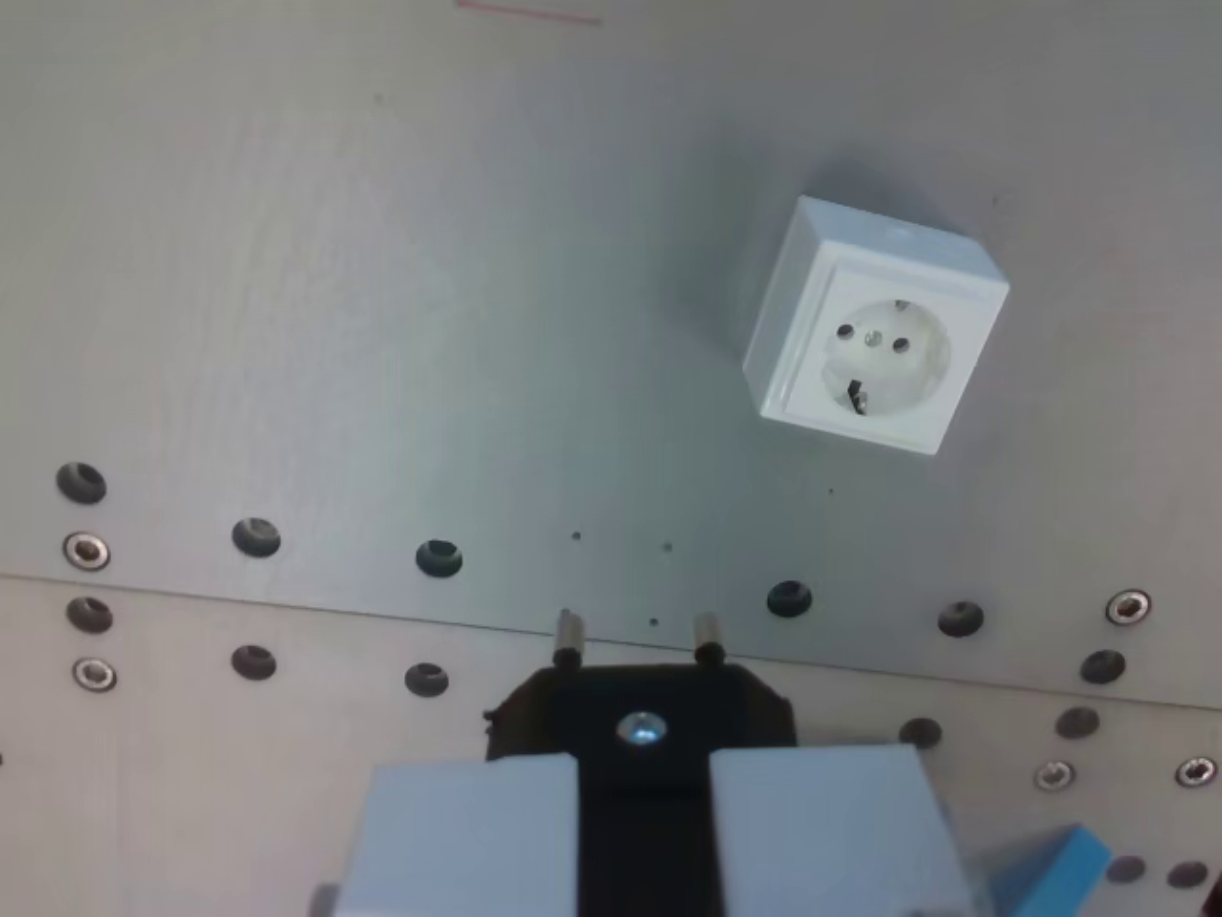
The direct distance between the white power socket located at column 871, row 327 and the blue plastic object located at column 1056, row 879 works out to 29.9 centimeters.
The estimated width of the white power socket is 7.3 centimeters.
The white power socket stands 5.2 centimeters high.
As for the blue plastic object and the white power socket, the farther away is the blue plastic object.
